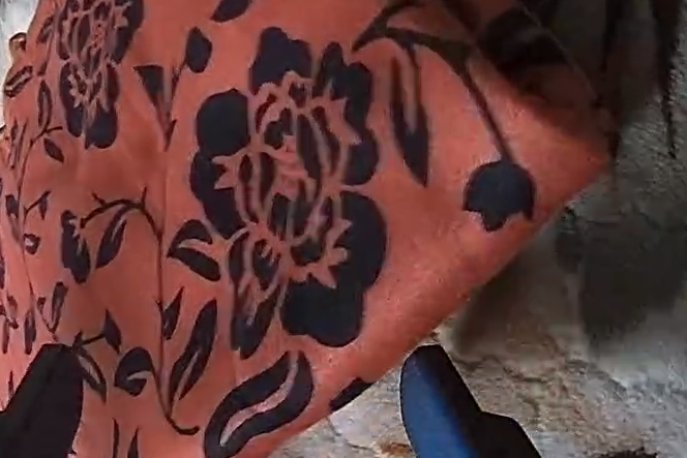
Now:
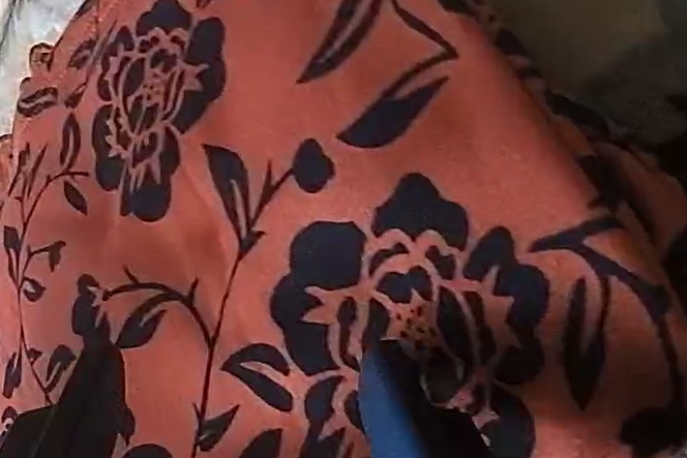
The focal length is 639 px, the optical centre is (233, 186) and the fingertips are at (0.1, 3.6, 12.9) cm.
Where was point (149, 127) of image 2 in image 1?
[96, 69]
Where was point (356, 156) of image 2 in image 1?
[226, 29]
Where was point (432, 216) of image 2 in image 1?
[288, 59]
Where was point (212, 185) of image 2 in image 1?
[147, 99]
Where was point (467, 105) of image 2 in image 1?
out of view
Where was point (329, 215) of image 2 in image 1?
[216, 87]
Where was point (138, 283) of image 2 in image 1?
[105, 204]
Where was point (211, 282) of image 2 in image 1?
[153, 183]
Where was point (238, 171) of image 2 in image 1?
[160, 79]
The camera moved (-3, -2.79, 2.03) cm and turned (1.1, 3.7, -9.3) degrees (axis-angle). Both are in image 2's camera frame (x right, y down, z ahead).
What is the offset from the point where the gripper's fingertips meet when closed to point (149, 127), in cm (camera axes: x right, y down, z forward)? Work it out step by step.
Match in image 1: (96, 69)
Lens distortion: small
Corrected for the turn = (96, 69) rotated by (-1.1, -3.7, 9.3) degrees = (73, 56)
Shift in x = 73 - 149 = -76 px
Pixels from centre = 73 - 233 = -160 px
Depth = (focal length * move right - pixels from centre * move ahead) / shift = (639 * (-3) - (-160) * 2.03) / (-76) = (-1917 - (-324.8)) / (-76) = -1592.2 / (-76) = 20.9 cm
Right of the camera = (x - centre x) * depth / focal length = (149 - 233) * 20.9 / 639 = -2.7 cm
Down from the camera = (y - centre y) * depth / focal length = (127 - 186) * 20.9 / 639 = -1.9 cm
Offset = (right, down, depth) - fingertips = (-2.7, -1.9, 20.9) - (0.1, 3.6, 12.9) = (-2.8, -5.5, 8.0) cm
Would closing now pinch that exact spot? no
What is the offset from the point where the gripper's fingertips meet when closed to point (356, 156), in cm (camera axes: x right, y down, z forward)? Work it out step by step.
Match in image 1: (226, 29)
Lens distortion: small
Corrected for the turn = (226, 29) rotated by (-1.1, -3.7, 9.3) degrees = (209, 39)
Shift in x = 209 - 356 = -147 px
Pixels from centre = 209 - 233 = -24 px
Depth = (focal length * move right - pixels from centre * move ahead) / shift = (639 * (-3) - (-24) * 2.03) / (-147) = (-1917 - (-48.72)) / (-147) = -1868.28 / (-147) = 12.7 cm
Right of the camera = (x - centre x) * depth / focal length = (356 - 233) * 12.7 / 639 = 2.4 cm
Down from the camera = (y - centre y) * depth / focal length = (156 - 186) * 12.7 / 639 = -0.6 cm
Offset = (right, down, depth) - fingertips = (2.4, -0.6, 12.7) - (0.1, 3.6, 12.9) = (2.3, -4.2, -0.2) cm
Would closing now pinch that exact spot? no
